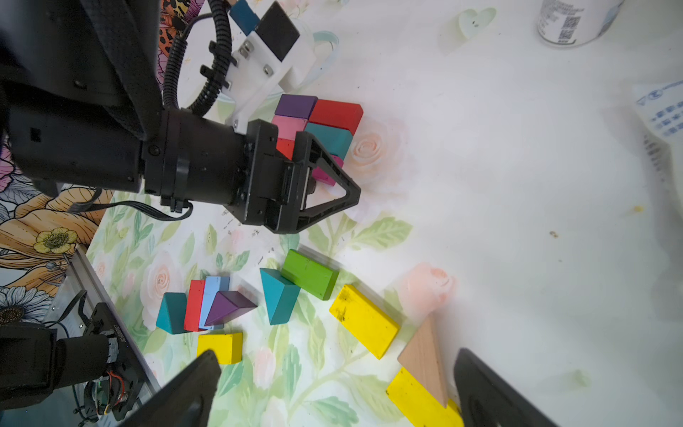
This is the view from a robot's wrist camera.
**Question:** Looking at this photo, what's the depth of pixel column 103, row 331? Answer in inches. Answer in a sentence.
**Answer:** The depth of pixel column 103, row 331 is 15.4 in.

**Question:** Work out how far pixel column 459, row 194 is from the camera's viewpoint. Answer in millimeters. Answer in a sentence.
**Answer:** Pixel column 459, row 194 lies at roughly 213 mm from the camera.

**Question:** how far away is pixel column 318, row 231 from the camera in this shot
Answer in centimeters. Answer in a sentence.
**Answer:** The depth of pixel column 318, row 231 is 27.0 cm.

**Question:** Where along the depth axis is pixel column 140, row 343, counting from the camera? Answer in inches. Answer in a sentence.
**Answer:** Pixel column 140, row 343 has a depth from the camera of 14.5 in.

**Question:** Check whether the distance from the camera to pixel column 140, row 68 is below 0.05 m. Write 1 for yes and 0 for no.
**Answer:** 0

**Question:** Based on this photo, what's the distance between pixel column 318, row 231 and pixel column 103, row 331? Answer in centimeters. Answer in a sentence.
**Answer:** Taking depth into account, pixel column 318, row 231 and pixel column 103, row 331 are 41.1 cm apart.

